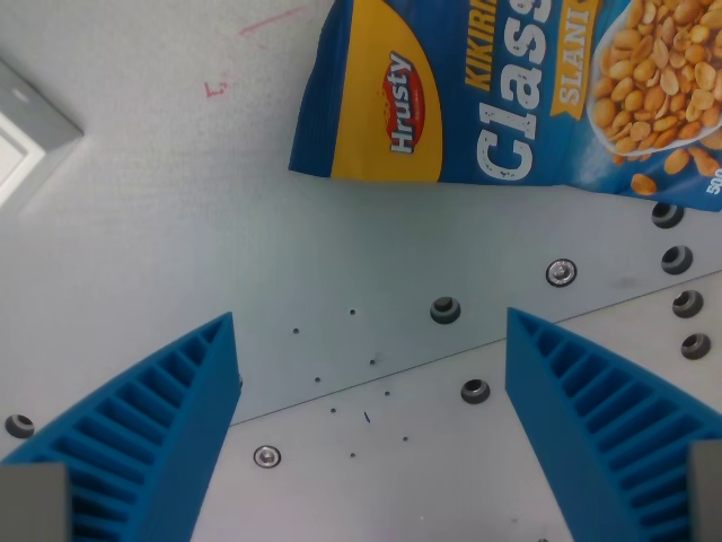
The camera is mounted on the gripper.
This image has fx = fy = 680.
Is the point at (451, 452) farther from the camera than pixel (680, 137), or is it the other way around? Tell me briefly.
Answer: The point at (451, 452) is further away.
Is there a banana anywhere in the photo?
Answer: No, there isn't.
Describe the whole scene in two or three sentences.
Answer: Two blue ribbed gripper fingers reach in from the lower left and lower right over a pale grey surface dotted with holes and screws. A blue and yellow snack packet lies at the top right, partly cut off by the frame. A white object sits at the left edge, and there are faint red marks on the surface near the top.
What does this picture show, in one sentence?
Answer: It shows a gripper with two blue fingers above a light grey surface, with a packet of Hrusty snacks lying near the top right.
